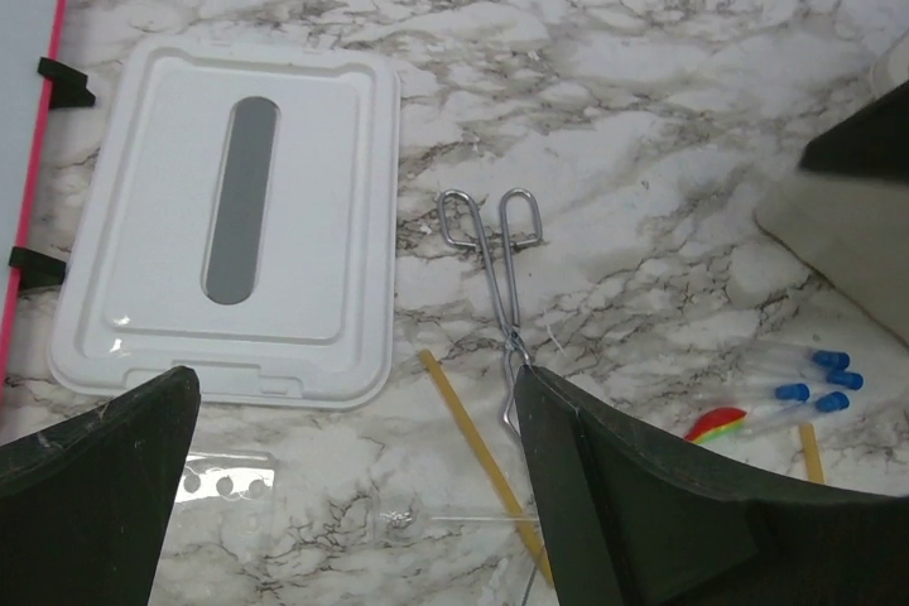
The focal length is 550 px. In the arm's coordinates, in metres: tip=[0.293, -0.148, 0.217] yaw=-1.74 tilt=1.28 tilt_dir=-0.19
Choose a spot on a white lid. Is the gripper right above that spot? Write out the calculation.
White lid: at (289, 347)
Spot straight below the gripper: (343, 473)
Gap right in the image: about -0.036 m
Gap up in the image: about 0.075 m
Image right, in the arm's axes = (cos(yaw), sin(yaw)) = (cos(-1.74), sin(-1.74)) = (-0.168, -0.986)
Image up, in the arm's axes = (-sin(yaw), cos(yaw)) = (0.986, -0.168)
Move = gap right * image right + gap up * image up = -0.036 * (-0.168, -0.986) + 0.075 * (0.986, -0.168) = (0.080, 0.023) m
Target = tip + move = (0.293, -0.148) + (0.080, 0.023) = (0.373, -0.125) m
Distance to move = sqrt(0.080^2 + 0.023^2) = 0.083 m
Lined up (within 0.02 m)? 0.083 >= 0.02, so no
